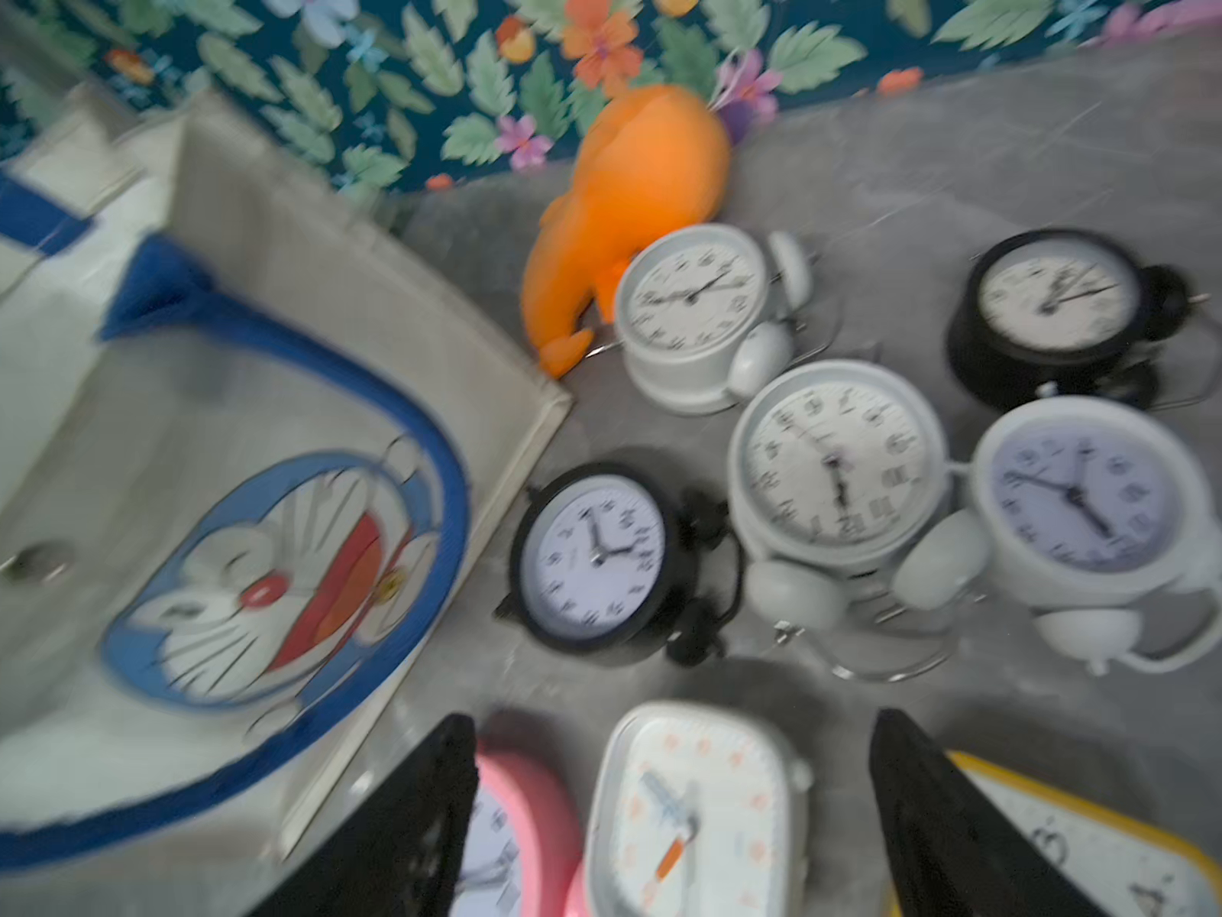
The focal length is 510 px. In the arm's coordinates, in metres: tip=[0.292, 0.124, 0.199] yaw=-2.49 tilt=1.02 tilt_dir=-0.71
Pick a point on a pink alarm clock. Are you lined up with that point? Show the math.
Pink alarm clock: at (522, 842)
Going straight down, the gripper lands at: (775, 755)
Offset right in the picture ≈ -0.121 m
Offset up in the picture ≈ -0.033 m
Picture right, in the arm's axes = (cos(yaw), sin(yaw)) = (cos(-2.49), sin(-2.49)) = (-0.795, -0.606)
Picture up, in the arm's axes = (-sin(yaw), cos(yaw)) = (0.606, -0.795)
Move = offset right × picture right + offset up × picture up = -0.121 × (-0.795, -0.606) + (-0.033) × (0.606, -0.795) = (0.076, 0.100) m
Goal = tip + move = (0.292, 0.124) + (0.076, 0.100) = (0.368, 0.224) m
Distance to move = √(0.076² + 0.100²) = 0.126 m
Lined up (within 0.02 m)? 0.126 ≥ 0.02, so no
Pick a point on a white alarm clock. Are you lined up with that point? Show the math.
White alarm clock: at (706, 329)
Going straight down, the gripper lands at: (775, 755)
Offset right in the picture ≈ -0.015 m
Offset up in the picture ≈ 0.201 m
Picture right, in the arm's axes = (cos(yaw), sin(yaw)) = (cos(-2.49), sin(-2.49)) = (-0.795, -0.606)
Picture up, in the arm's axes = (-sin(yaw), cos(yaw)) = (0.606, -0.795)
Move = offset right × picture right + offset up × picture up = -0.015 × (-0.795, -0.606) + 0.201 × (0.606, -0.795) = (0.134, -0.151) m
Goal = tip + move = (0.292, 0.124) + (0.134, -0.151) = (0.426, -0.027) m
Distance to move = √(0.134² + (-0.151)²) = 0.202 m
Lined up (within 0.02 m)? 0.202 ≥ 0.02, so no
